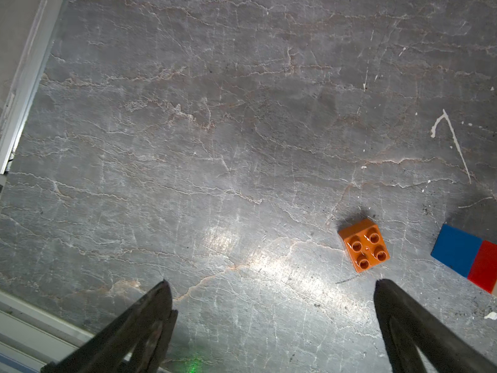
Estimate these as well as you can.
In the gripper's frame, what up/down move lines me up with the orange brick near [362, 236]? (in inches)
down: 1.4 inches
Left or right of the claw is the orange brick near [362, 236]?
right
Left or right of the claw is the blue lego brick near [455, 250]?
right
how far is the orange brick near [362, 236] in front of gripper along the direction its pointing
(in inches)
about 3.1 inches
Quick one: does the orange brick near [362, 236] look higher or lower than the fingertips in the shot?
higher
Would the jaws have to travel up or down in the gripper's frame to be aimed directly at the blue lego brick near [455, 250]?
down
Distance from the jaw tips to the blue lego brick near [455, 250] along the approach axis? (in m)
about 0.071 meters
